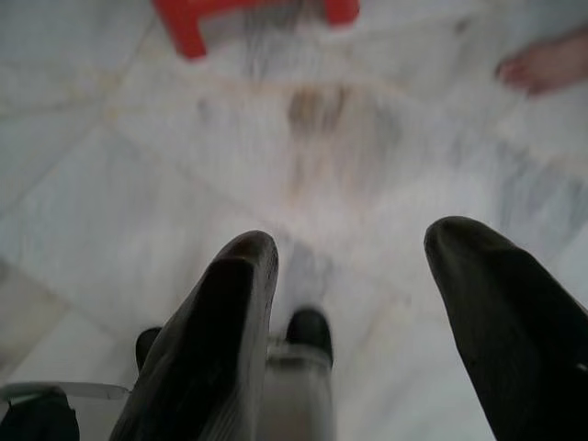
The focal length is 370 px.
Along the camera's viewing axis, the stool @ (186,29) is 60 centimetres out.
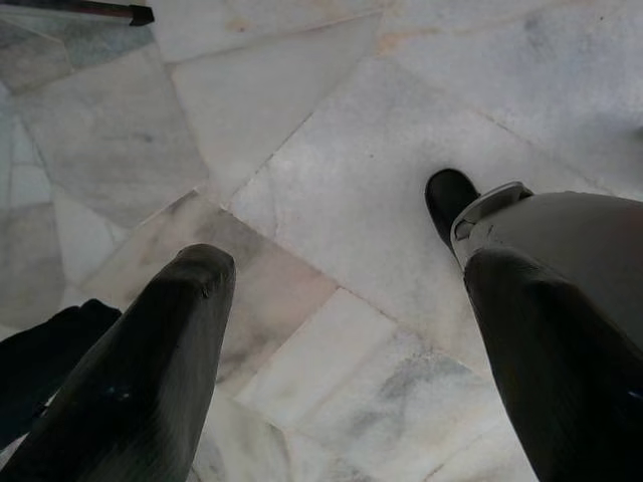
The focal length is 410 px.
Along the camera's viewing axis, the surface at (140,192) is 70 centimetres out.
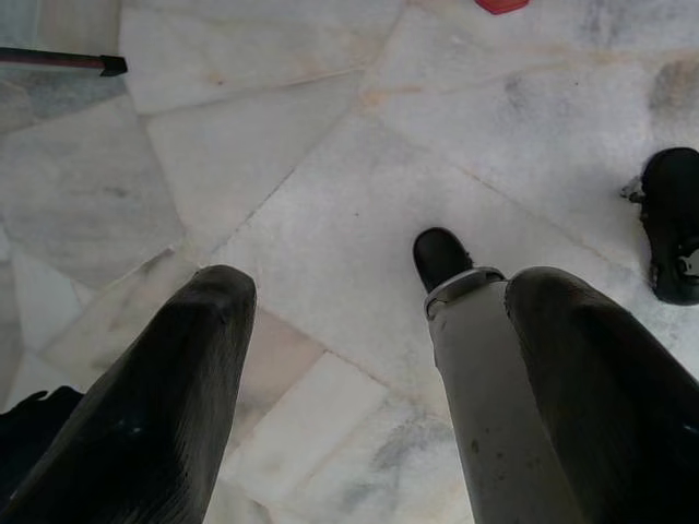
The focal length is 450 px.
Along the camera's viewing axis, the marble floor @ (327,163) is 62 centimetres out.
